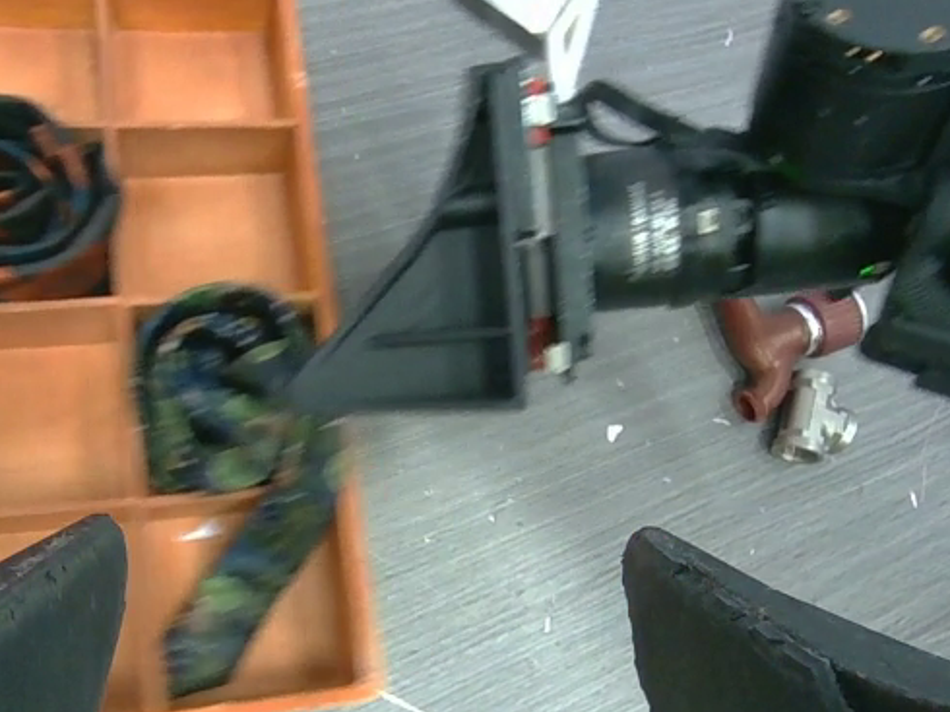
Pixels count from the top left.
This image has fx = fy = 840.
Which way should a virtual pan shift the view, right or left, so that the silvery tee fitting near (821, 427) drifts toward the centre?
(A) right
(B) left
A
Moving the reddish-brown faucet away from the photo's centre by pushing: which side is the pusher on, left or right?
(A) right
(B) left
B
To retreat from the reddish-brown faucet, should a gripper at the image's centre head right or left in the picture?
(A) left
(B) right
A
